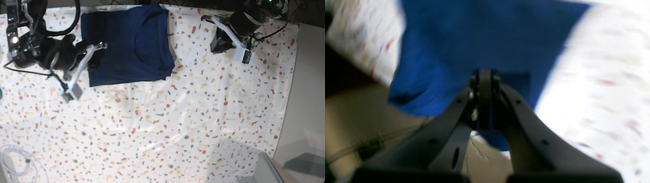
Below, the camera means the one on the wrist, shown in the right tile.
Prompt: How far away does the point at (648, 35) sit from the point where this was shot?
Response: 5.5 in

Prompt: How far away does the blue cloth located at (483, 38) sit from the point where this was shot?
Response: 7.6 in

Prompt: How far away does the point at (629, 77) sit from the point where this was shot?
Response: 6.1 in

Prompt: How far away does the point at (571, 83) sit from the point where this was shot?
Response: 7.0 in

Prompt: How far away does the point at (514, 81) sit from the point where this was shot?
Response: 7.6 in

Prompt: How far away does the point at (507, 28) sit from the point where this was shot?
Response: 7.1 in

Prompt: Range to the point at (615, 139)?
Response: 7.0 in

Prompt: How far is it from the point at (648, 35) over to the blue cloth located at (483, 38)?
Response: 7.2 in

